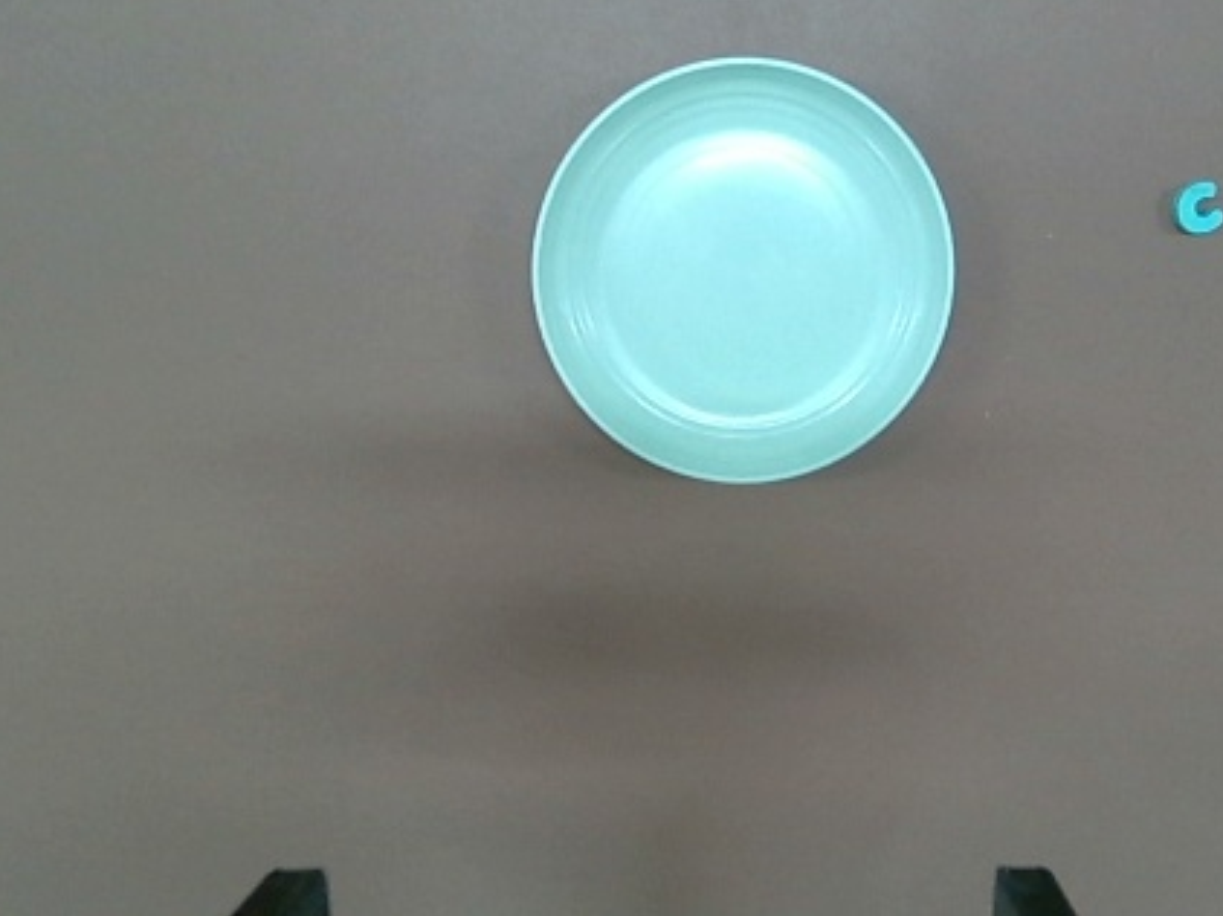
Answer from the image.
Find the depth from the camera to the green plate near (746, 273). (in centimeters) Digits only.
54.4
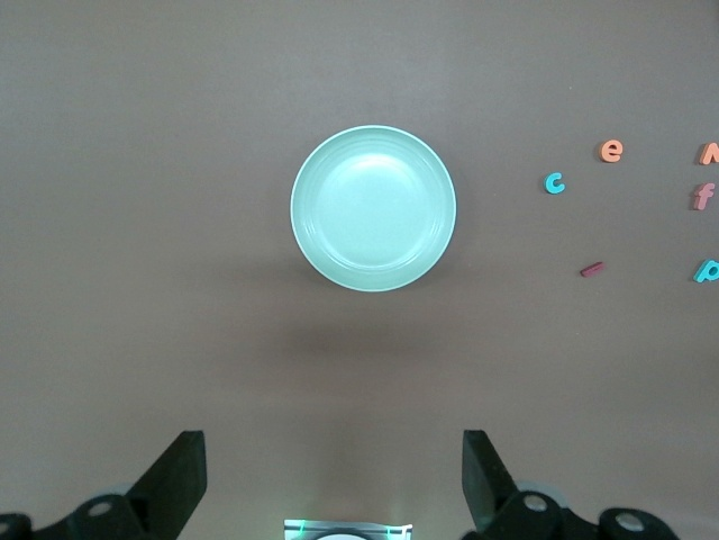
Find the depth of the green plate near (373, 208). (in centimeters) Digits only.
53.8
